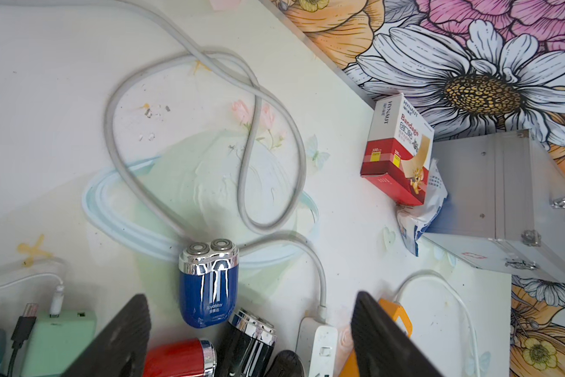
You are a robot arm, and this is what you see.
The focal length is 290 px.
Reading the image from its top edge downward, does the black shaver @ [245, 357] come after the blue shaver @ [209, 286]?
yes
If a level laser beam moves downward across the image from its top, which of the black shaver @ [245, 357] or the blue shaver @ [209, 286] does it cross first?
the blue shaver
